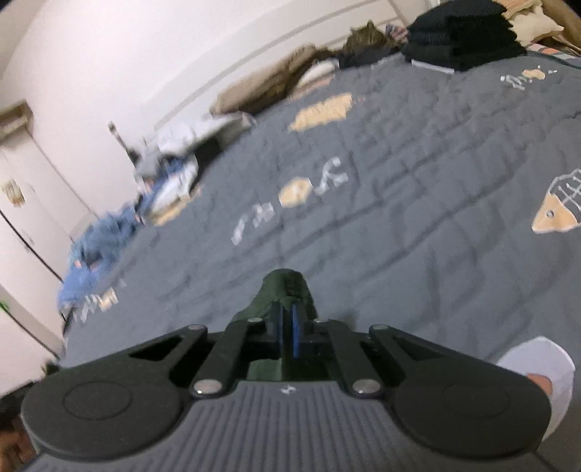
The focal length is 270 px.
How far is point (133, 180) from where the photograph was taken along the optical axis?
187.5 cm

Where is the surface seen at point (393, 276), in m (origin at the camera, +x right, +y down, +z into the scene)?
(0.089, 0.027, 0.217)

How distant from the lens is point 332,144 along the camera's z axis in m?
0.470

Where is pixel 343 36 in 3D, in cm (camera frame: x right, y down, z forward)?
(31.8, -119.0, 119.0)

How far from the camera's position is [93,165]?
1777 mm

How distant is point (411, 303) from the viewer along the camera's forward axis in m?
0.189

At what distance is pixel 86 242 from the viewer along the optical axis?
2.824 feet

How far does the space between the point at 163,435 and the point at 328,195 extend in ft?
1.128

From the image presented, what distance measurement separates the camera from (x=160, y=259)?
54.1 cm

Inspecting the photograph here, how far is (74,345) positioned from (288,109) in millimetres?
1063

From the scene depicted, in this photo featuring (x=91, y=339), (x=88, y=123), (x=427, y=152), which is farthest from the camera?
(x=88, y=123)

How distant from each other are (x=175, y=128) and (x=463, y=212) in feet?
3.483

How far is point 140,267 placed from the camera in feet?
1.925

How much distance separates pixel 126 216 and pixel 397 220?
120.7 cm

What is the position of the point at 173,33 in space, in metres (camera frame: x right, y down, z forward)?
(-0.731, -1.336, 1.204)

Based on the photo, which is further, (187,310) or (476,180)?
(187,310)

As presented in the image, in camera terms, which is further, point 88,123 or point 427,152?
point 88,123

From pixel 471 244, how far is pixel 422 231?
52 mm

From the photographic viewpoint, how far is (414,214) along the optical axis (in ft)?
0.818

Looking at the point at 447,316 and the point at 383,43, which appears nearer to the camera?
the point at 447,316

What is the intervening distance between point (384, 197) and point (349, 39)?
122.4cm

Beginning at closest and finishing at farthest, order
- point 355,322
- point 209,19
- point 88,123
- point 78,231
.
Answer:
point 355,322 < point 209,19 < point 88,123 < point 78,231

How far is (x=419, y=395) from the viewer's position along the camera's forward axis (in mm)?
51
